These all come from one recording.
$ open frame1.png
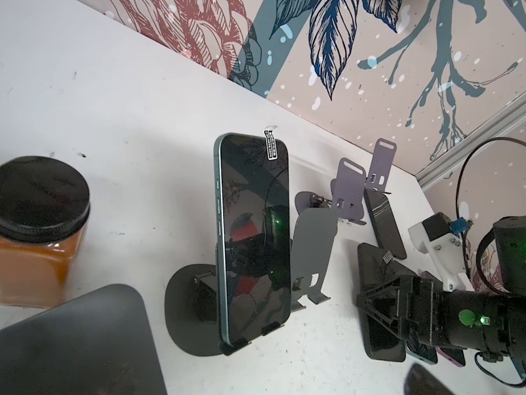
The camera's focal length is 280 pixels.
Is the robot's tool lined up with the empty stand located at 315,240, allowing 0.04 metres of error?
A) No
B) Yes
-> A
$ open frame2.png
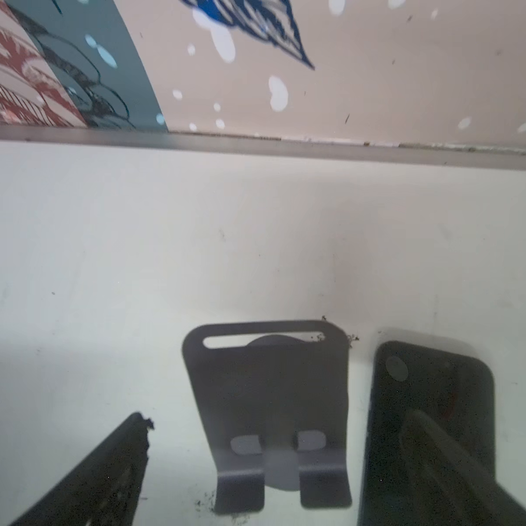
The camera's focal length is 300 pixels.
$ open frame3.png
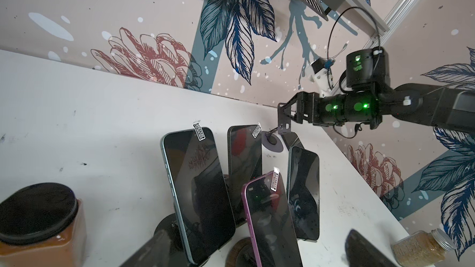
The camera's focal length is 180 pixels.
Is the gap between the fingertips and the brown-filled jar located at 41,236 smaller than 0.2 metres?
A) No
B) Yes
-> B
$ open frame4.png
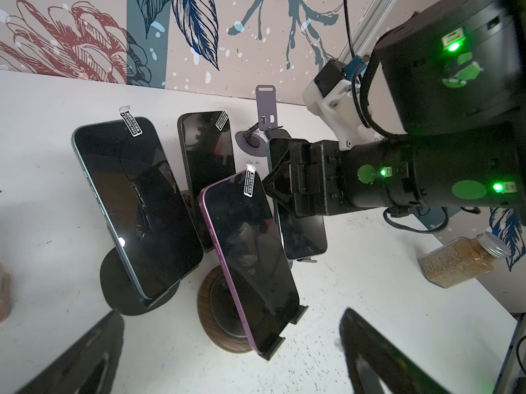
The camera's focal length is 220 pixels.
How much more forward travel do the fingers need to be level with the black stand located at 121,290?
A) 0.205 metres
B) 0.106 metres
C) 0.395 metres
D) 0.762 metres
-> B
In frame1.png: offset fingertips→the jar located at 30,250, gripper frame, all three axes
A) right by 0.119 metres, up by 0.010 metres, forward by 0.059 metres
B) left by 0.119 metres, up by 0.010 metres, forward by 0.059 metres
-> B
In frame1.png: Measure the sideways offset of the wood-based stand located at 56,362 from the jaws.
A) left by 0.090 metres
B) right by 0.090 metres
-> A
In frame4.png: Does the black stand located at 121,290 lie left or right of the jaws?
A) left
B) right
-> A
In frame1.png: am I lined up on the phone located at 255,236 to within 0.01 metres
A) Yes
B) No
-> B
